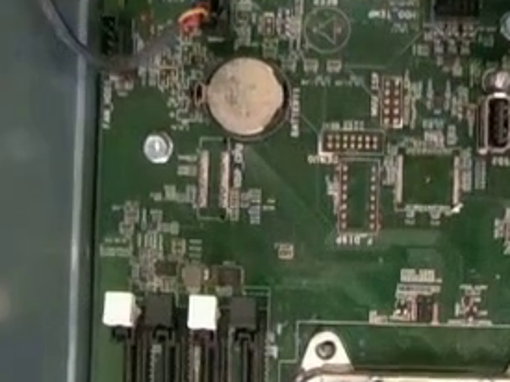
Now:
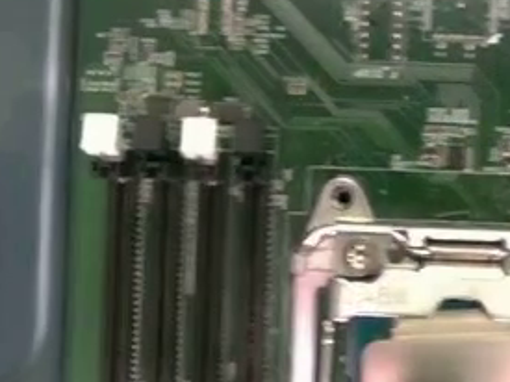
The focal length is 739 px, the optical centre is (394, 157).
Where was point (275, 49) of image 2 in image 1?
[266, 219]
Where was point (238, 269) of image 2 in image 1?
out of view
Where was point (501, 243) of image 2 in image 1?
out of view
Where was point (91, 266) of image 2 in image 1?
out of view
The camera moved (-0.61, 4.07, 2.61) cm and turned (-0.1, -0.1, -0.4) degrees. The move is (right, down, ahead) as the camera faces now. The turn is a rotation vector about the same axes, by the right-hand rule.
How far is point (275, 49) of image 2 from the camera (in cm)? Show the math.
Same point in image 1: (266, 219)
Lens distortion: small
Corrected for the turn = (266, 219) rotated by (0.1, 0.1, 0.4) degrees = (267, 217)
Shift in y = 217 - 49 = 168 px
Pixels from centre = 217 - 157 = 60 px
Depth = (focal length · move down - pixels from centre · move ahead) / shift = (739 · 4.07 - 60 · 2.61) / 168 = (3007.73 - 156.6) / 168 = 2851.13 / 168 = 17.0 cm
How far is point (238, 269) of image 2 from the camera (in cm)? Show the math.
Same point in image 1: out of view, so can't triangulate
Depth ≈ 16.7 cm
